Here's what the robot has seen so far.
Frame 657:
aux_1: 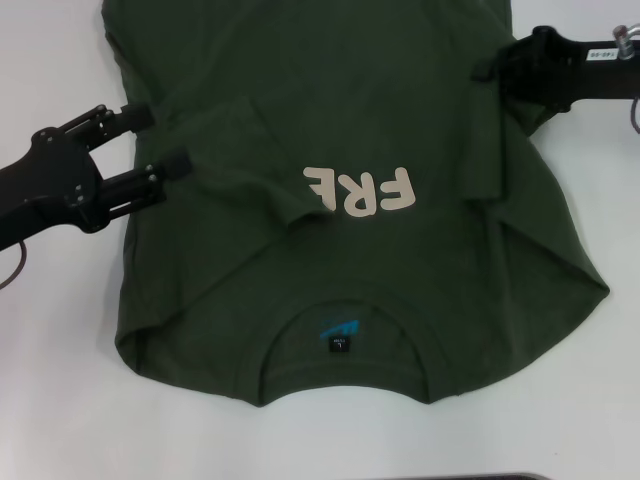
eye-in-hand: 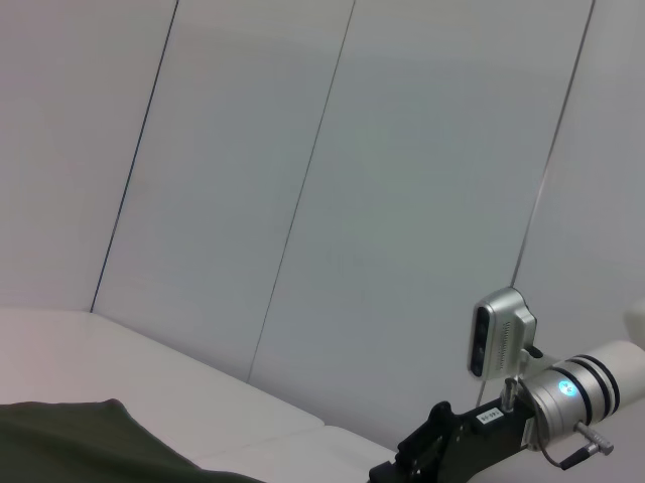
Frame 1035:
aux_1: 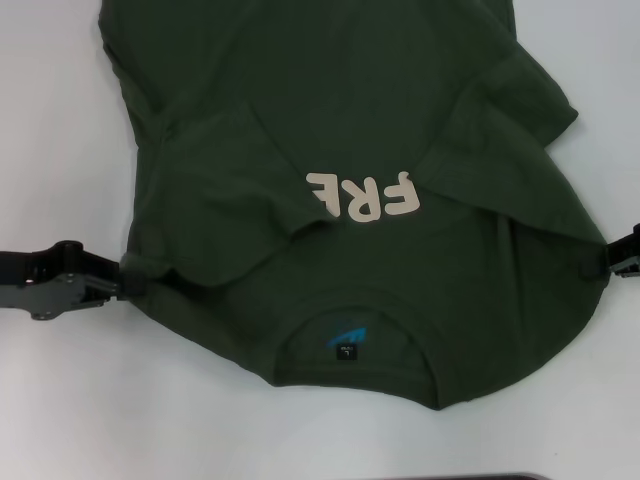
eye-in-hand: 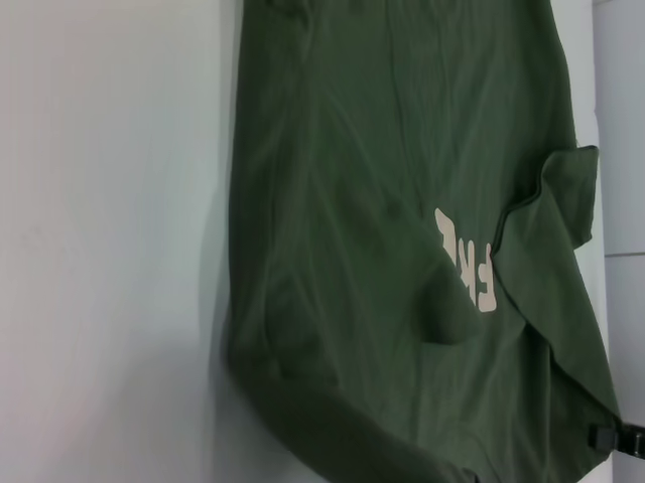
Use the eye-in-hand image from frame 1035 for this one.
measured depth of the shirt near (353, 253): 253 mm
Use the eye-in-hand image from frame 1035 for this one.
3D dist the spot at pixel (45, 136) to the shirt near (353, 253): 135 mm
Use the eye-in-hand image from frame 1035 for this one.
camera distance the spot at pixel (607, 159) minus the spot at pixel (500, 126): 423 mm
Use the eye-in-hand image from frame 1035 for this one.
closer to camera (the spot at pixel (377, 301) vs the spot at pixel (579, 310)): The spot at pixel (377, 301)
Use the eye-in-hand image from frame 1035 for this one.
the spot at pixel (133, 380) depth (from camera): 165 mm
